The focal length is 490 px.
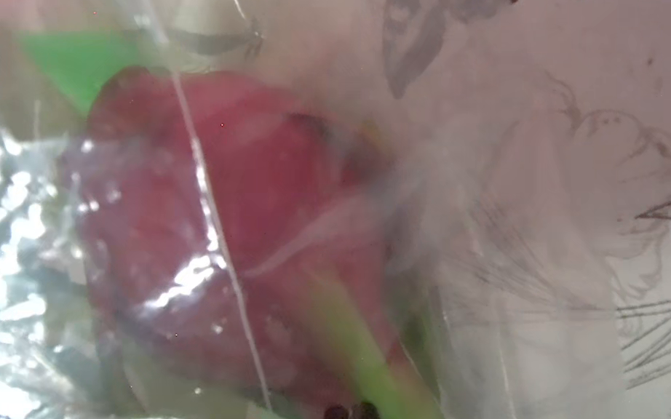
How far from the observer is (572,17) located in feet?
0.339

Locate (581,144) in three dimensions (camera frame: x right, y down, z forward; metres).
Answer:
(0.058, -0.015, 0.113)

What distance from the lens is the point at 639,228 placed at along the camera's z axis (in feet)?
0.362

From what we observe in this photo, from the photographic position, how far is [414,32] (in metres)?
0.138

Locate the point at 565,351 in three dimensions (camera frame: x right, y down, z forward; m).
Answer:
(0.065, 0.036, 0.140)

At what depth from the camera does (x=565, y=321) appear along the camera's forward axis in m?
0.136

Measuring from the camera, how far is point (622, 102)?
10.2cm

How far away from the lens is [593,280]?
125 mm

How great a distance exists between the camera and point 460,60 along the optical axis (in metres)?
0.130

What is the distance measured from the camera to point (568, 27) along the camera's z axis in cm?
10.5

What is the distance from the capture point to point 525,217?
0.134 m
